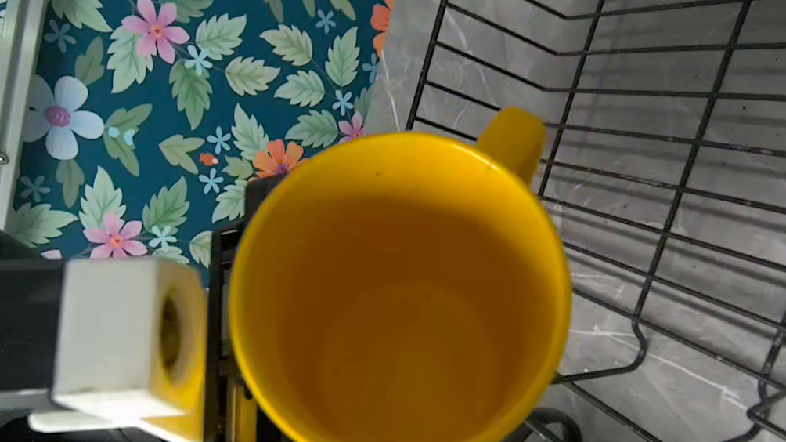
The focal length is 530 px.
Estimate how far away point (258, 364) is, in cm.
12.0
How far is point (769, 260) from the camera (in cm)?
28.2
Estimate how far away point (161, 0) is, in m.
0.634
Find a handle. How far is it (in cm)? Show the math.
Location: (510, 143)
Opposite edges: (491, 121), (540, 157)
Span in the image = √((540 − 491)² + (157 − 121)²) = 61 px
Actual span ≈ 1.8 cm
Depth = focal length × actual span ÷ span in the image = 530 × 1.8 ÷ 61 = 15.6 cm
